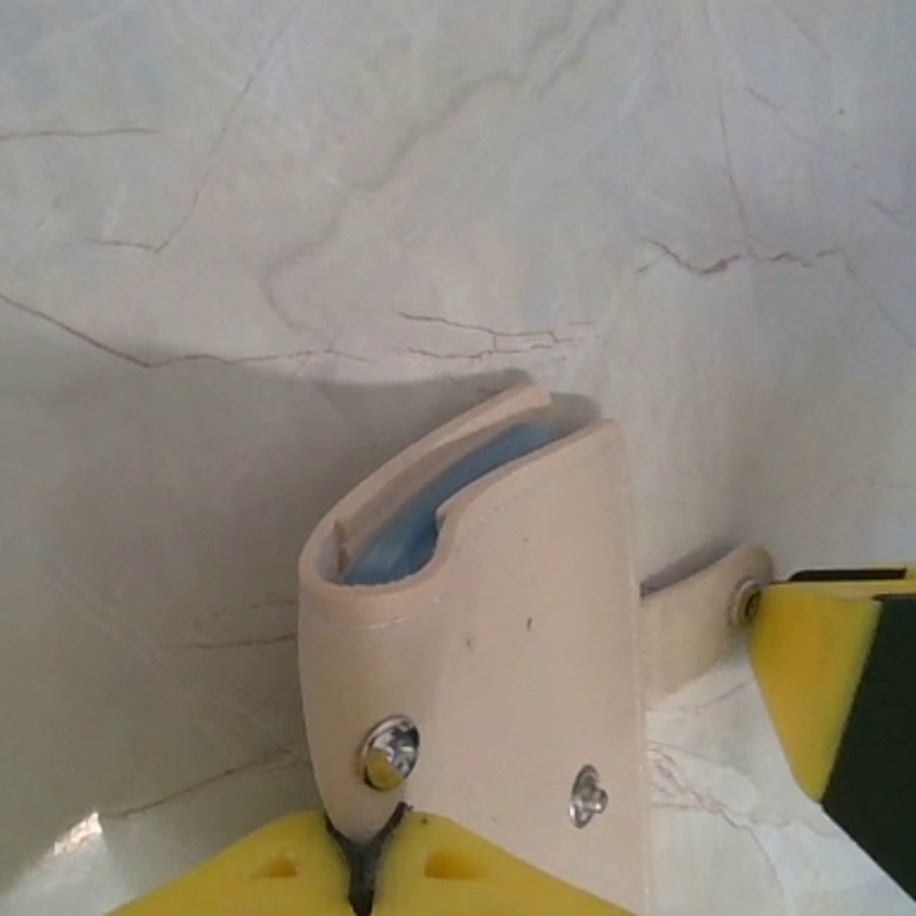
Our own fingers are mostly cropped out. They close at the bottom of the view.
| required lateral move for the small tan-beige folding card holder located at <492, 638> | right |
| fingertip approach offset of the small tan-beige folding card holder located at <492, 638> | 3.4 cm |
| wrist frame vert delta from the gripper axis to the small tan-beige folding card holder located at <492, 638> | up by 0.5 cm |
